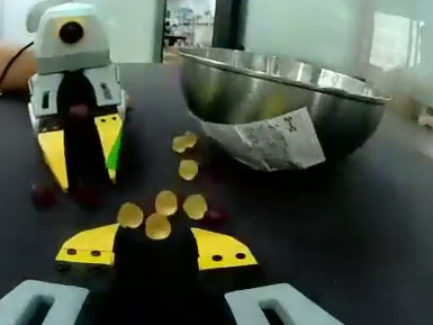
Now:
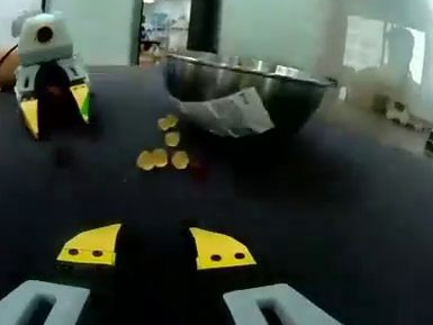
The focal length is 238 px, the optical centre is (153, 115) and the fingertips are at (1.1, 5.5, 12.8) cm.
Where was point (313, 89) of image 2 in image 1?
[372, 108]
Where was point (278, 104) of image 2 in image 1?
[329, 128]
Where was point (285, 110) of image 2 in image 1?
[337, 137]
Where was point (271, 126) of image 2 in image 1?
[321, 159]
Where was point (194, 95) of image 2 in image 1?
[221, 112]
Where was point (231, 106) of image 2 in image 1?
[271, 132]
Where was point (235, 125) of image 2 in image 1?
[273, 156]
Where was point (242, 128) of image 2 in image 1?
[281, 161]
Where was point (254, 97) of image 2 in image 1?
[305, 122]
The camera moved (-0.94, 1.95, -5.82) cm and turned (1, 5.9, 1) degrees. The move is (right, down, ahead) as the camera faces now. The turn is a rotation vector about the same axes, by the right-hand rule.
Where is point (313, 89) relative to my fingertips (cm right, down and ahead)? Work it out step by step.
Match in image 1: (372, 108)
Lens distortion: too large to triangulate
Depth ≈ 17.8 cm
Right of the camera ≈ 14.4 cm
Down from the camera ≈ -2.4 cm
Offset = (right, down, depth) - fingertips = (14.4, -2.4, 17.8) - (1.1, 5.5, 12.8) = (13.3, -7.9, 5.0) cm
If I closed now, would that point be between the fingertips? no
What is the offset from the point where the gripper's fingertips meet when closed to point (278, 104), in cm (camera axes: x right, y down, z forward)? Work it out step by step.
Match in image 1: (329, 128)
Lens distortion: too large to triangulate
Depth ≈ 18.0 cm
Right of the camera ≈ 10.5 cm
Down from the camera ≈ -1.0 cm
Offset = (right, down, depth) - fingertips = (10.5, -1.0, 18.0) - (1.1, 5.5, 12.8) = (9.4, -6.5, 5.2) cm
If I closed now, would that point be between the fingertips? no
